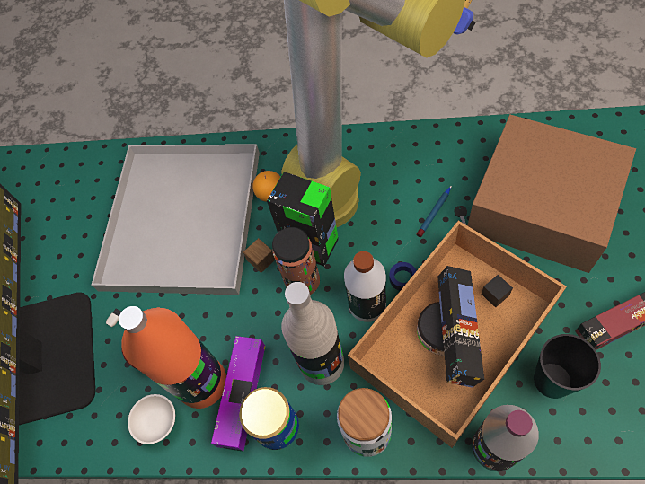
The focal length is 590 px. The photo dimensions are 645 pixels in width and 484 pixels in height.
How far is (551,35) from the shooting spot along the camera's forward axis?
2166 mm

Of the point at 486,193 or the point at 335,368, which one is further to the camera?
the point at 486,193

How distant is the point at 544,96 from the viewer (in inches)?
80.30

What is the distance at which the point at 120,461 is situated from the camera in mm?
949

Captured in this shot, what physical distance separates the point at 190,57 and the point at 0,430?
1768 millimetres

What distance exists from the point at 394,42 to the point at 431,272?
1433 millimetres

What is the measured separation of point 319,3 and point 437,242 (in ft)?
1.714

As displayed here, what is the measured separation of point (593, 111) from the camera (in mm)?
1176

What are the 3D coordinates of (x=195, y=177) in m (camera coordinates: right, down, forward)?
(-0.259, -0.131, 1.197)

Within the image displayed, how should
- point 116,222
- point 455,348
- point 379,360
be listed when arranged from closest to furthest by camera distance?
point 455,348 → point 379,360 → point 116,222

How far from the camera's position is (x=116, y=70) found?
91.13 inches

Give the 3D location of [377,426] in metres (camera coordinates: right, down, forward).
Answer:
(0.075, 0.250, 0.801)

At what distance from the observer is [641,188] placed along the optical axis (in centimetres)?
108.6

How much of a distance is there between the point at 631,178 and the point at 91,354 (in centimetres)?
102.7

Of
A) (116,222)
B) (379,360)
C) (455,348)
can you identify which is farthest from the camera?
(116,222)

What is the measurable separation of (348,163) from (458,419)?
1.495 ft

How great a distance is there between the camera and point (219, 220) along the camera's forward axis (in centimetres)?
114.2

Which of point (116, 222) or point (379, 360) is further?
point (116, 222)

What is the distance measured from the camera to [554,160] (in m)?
1.018

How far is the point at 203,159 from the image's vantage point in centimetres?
121.6

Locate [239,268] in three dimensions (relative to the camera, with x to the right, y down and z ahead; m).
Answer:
(-0.151, 0.049, 1.067)

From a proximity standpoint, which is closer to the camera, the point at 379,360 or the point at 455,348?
the point at 455,348

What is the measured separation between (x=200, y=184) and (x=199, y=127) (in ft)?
3.327
